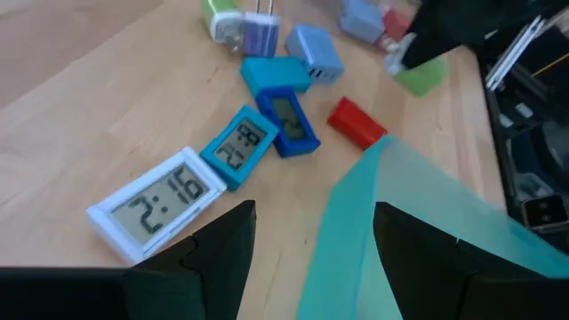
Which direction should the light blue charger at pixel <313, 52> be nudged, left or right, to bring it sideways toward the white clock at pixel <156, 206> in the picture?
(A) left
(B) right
(A)
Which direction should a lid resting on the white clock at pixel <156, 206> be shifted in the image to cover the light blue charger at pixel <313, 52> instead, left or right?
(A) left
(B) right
(B)
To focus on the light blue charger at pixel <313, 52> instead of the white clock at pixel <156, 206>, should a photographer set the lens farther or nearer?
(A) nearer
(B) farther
(B)
